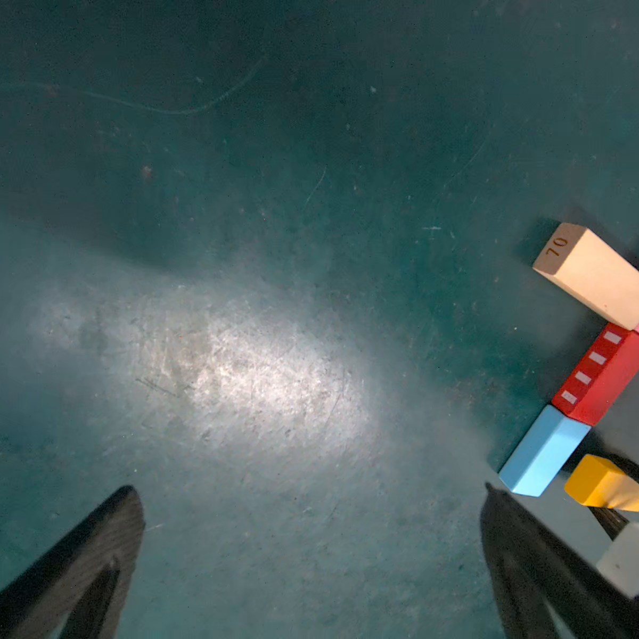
**Does the TCP fall short of the red block at pixel (619, 353) after 2 in along its heading? Write 1 for yes and 0 for no.**
1

**which way to nudge the arm for the tan wooden block at pixel (576, 260), left or right
Use a full sentence.**
From the hand's current position, the tan wooden block at pixel (576, 260) is to the right.

**Which direction and how far sideways to align the fingertips with the red block at pixel (619, 353)? Use a full sentence.**
In the left-right direction, the red block at pixel (619, 353) is displaced from the claw by 6.7 in to the right.

**Tell the distance of the fingers tips to the light blue block at pixel (555, 435). Use a full sentence.**
Right now, the light blue block at pixel (555, 435) is 7.4 in from the gripper tips.

**Ignoring left-right and up-down, how far ahead of the fingers along the tool axis is the tan wooden block at pixel (576, 260)? Use a full sentence.**
The gripper's remaining advance to be level with the tan wooden block at pixel (576, 260) is 3.8 in.

**In image space from the wrist cam, does the gripper go up or down toward the tan wooden block at pixel (576, 260)? Use a full sentence.**
In the camera picture, the vertical way to aim at the tan wooden block at pixel (576, 260) is up.

